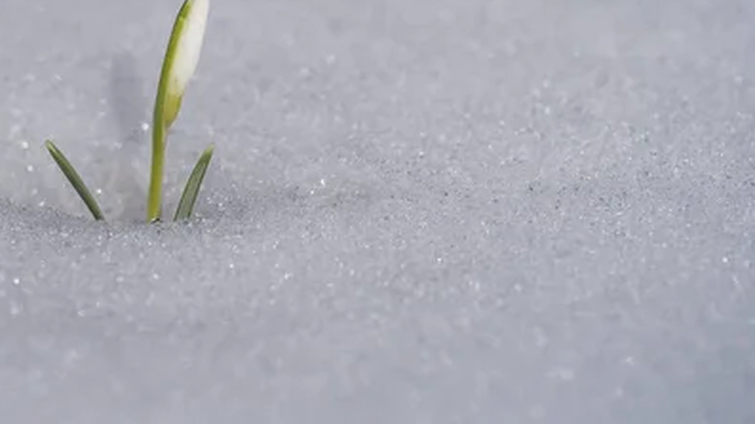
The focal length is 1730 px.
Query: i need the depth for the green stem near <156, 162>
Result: 27.5 centimeters
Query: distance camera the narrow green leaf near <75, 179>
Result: 27.4 centimeters
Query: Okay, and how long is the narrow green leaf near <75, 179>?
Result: 1.6 centimeters
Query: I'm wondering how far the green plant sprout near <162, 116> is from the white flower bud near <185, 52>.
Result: 1.1 centimeters
